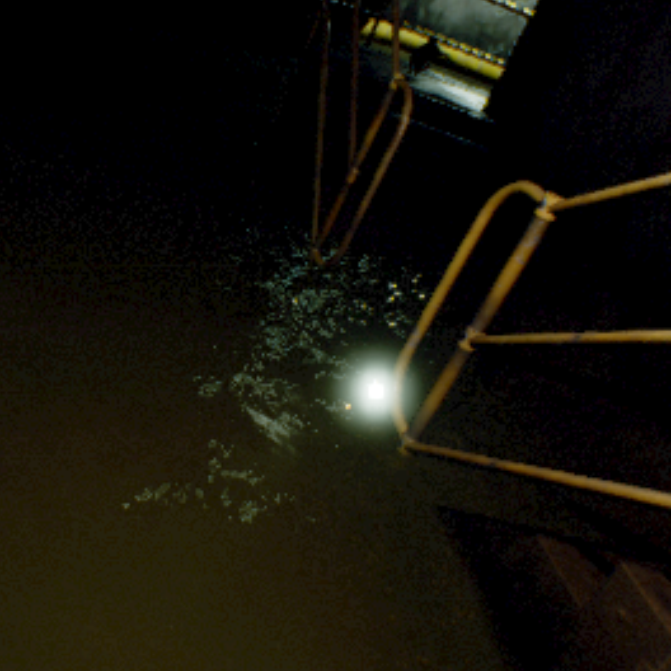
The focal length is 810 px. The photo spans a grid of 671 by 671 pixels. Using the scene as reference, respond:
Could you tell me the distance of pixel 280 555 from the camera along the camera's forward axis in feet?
8.39

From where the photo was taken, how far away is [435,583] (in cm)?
261

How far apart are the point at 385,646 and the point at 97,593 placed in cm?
86

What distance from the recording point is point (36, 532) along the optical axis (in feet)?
7.08

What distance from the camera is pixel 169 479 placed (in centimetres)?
261

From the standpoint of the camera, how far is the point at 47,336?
2965 mm

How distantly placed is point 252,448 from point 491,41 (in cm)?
1458

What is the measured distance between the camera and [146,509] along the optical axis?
244 cm

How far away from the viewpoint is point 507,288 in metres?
2.75

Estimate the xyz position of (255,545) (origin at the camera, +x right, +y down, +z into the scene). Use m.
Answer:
(-0.26, 0.65, 2.54)

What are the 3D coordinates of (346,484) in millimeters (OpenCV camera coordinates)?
(19, 541, 3057)

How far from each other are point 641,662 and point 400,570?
0.93 m

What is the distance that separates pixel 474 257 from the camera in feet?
16.3

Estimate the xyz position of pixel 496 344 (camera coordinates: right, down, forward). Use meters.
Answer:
(0.48, 0.02, 2.69)

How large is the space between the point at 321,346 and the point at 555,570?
1.76 metres

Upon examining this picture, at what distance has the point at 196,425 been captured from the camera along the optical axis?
9.61 feet
